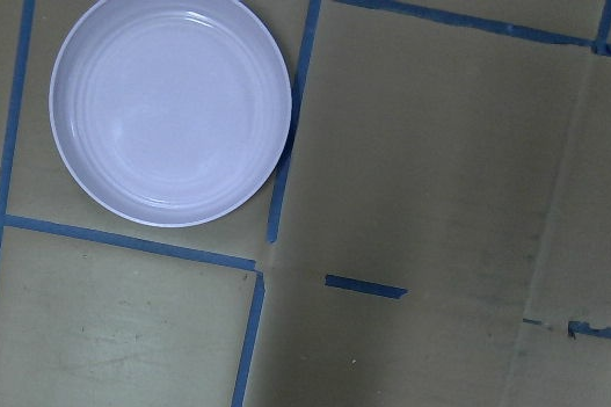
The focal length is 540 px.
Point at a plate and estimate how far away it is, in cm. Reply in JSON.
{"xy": [169, 89], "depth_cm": 46.0}
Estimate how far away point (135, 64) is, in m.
0.46
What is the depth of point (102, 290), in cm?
48.8
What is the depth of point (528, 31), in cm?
45.7
